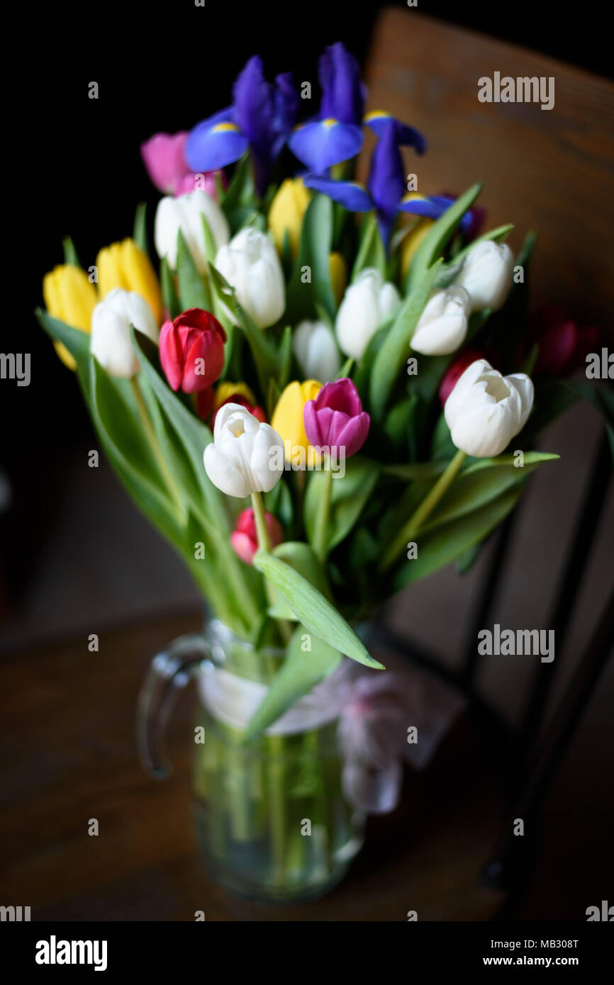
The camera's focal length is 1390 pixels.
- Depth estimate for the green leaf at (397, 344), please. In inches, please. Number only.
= 28.3
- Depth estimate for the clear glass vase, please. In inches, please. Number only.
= 34.5
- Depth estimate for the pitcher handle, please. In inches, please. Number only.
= 35.1
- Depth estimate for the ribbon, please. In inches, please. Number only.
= 37.0
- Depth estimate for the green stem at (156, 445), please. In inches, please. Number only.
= 31.5
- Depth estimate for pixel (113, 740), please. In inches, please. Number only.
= 39.6
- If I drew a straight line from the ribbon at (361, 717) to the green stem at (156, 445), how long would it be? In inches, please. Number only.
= 10.2
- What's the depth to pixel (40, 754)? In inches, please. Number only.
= 38.9
